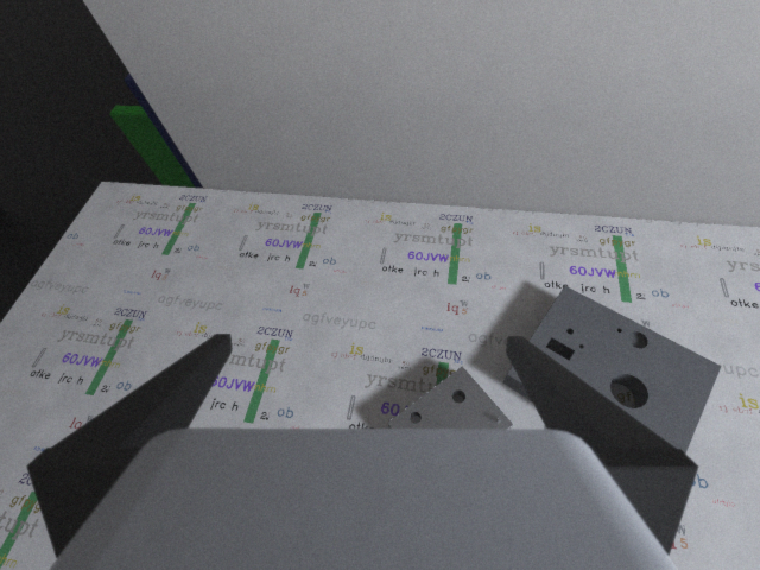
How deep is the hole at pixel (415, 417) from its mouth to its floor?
About 2 cm.
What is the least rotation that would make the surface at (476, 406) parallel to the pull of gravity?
About 90 degrees.
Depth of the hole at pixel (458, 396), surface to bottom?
About 2 cm.
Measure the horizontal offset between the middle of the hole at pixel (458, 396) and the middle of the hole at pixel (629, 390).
About 20 cm.
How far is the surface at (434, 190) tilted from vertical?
About 0 degrees.
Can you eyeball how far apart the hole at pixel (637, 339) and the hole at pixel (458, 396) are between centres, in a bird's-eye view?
About 24 cm.
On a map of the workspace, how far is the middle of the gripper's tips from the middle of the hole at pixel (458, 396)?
About 10 cm.
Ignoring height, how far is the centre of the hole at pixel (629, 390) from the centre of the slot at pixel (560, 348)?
About 9 cm.
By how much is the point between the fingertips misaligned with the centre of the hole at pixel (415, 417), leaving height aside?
About 6 cm.
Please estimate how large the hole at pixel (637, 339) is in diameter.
About 2 cm.
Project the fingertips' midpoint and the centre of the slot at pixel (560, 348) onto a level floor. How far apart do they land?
About 24 cm.
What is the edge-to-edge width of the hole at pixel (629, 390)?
About 4 cm.
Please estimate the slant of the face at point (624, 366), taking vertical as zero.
About 90 degrees.
